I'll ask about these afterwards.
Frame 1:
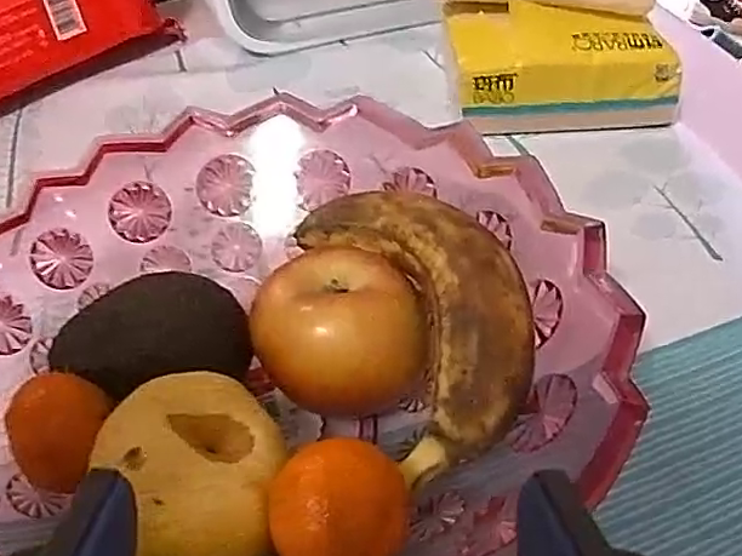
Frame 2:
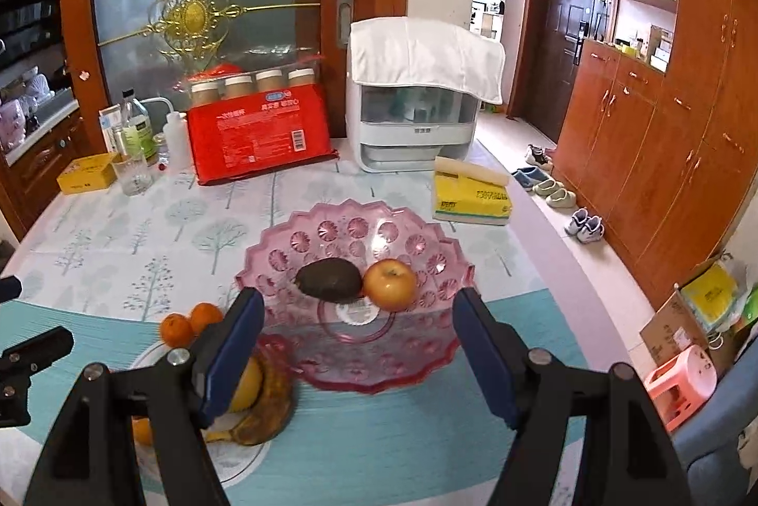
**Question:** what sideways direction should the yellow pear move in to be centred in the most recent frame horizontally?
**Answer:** right

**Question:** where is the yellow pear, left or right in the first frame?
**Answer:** left

